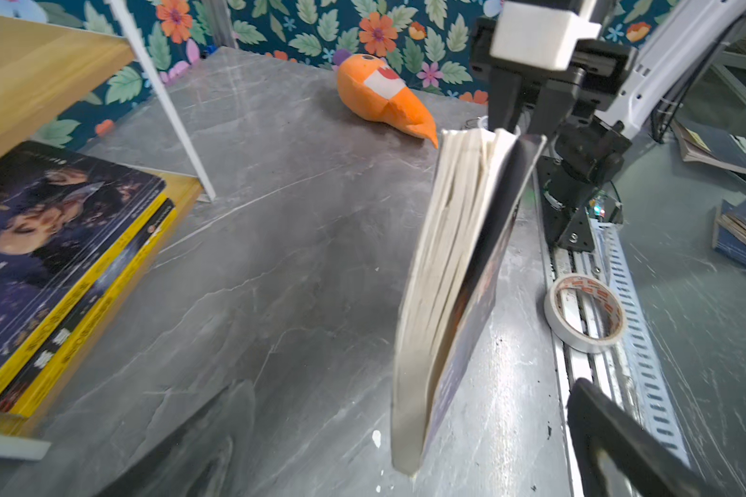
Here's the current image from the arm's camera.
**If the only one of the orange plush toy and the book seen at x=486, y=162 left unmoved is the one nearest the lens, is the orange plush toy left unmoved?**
no

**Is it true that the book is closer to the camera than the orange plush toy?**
yes

